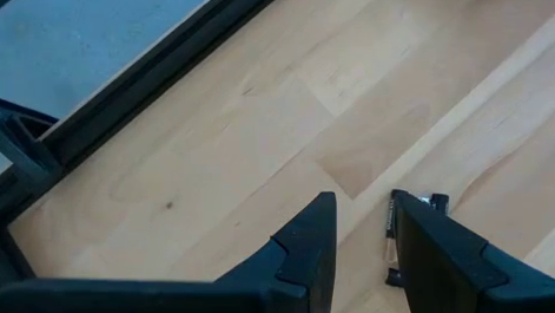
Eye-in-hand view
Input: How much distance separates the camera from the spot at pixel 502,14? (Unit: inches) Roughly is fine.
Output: About 10 in
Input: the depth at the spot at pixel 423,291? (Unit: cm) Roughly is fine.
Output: About 8 cm
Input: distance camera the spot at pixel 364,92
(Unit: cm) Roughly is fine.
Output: About 25 cm
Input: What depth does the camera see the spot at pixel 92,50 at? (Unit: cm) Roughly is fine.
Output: About 130 cm
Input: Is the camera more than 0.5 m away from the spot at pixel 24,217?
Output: No
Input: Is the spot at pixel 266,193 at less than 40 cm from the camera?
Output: Yes
